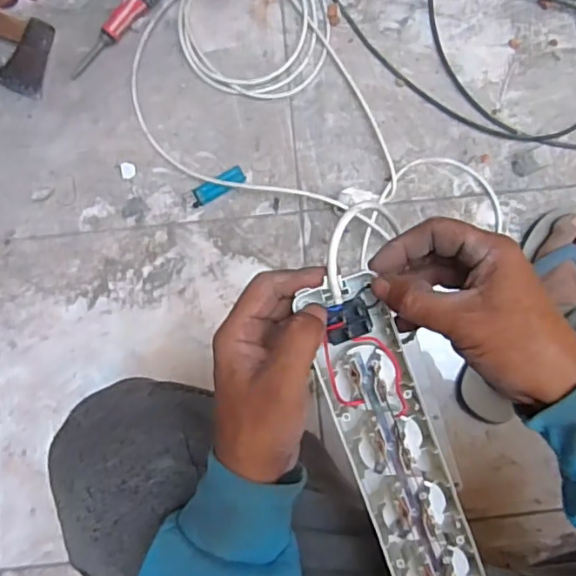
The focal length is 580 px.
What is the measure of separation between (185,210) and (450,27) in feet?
1.416

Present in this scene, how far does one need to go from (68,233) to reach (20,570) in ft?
1.344

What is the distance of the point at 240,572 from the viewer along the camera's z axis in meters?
0.333

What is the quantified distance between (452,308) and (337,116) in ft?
1.657

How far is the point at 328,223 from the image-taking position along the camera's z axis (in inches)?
29.33

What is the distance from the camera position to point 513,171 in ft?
2.414

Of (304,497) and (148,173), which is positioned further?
(148,173)

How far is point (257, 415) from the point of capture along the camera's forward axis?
0.326 meters

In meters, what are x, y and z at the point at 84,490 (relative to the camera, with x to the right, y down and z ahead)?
(-0.122, 0.122, 0.373)

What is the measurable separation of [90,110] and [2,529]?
0.532m

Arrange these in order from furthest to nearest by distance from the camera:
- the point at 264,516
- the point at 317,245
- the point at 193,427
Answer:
the point at 317,245, the point at 193,427, the point at 264,516

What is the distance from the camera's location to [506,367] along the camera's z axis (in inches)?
11.93

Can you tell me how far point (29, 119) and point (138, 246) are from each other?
8.88 inches

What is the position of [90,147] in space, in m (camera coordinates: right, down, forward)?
(-0.258, -0.186, 0.781)

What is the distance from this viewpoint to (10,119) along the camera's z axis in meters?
0.785

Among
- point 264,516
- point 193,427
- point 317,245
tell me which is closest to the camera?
point 264,516

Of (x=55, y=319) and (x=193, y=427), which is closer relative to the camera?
(x=193, y=427)

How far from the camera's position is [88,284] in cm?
76.3

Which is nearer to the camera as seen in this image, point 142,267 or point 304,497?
point 304,497

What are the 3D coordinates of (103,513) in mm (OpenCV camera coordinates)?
(-111, 136, 374)

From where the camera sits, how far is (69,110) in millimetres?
783

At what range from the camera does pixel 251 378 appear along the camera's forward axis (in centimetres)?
33.3

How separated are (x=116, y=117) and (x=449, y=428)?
1.914 feet
